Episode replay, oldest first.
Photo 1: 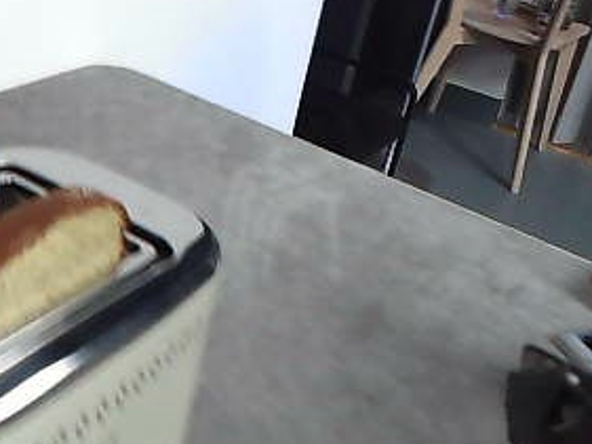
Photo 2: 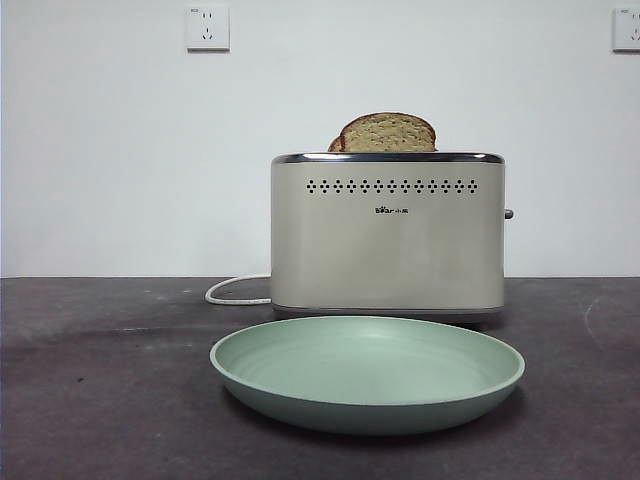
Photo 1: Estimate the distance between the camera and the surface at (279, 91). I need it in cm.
170.4 centimetres

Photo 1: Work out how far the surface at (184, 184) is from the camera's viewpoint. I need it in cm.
92.9 centimetres

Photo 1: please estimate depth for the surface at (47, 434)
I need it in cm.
36.8 centimetres

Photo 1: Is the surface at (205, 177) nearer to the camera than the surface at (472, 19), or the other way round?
the surface at (205, 177)

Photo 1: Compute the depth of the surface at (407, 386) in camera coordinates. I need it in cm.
72.3 centimetres

